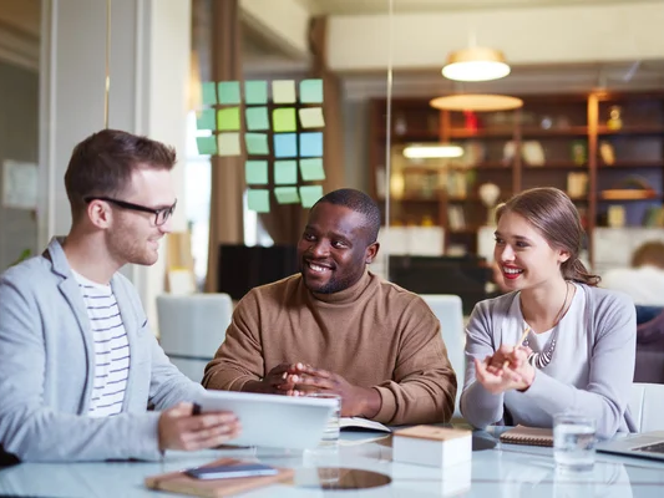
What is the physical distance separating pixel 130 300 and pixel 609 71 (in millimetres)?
2664

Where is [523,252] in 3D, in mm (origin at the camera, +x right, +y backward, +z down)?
(491, -2435, 8)

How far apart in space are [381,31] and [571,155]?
100 centimetres

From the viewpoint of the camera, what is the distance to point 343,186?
4086 mm

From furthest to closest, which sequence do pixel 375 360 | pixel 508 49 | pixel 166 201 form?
pixel 508 49
pixel 375 360
pixel 166 201

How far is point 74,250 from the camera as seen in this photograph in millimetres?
2042

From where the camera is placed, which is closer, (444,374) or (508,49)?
(444,374)

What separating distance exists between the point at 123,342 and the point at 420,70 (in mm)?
2415

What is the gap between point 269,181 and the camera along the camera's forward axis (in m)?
4.19

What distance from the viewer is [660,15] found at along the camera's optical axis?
13.1 feet

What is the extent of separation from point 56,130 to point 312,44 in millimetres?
1303

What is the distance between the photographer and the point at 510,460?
186 centimetres

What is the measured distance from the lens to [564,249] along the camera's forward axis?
8.18ft

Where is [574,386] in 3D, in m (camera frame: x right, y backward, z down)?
(0.60, -2.34, 0.34)

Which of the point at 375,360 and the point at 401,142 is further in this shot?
the point at 401,142

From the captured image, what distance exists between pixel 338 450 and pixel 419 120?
2447mm

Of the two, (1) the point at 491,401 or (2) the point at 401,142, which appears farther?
(2) the point at 401,142

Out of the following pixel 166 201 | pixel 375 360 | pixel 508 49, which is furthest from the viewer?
pixel 508 49

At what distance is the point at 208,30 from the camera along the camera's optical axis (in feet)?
14.7

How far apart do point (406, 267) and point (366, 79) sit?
841mm

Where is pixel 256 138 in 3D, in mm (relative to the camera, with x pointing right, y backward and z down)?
(-336, -4209, -487)

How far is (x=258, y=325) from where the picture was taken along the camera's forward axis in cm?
259

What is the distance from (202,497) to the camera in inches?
60.3
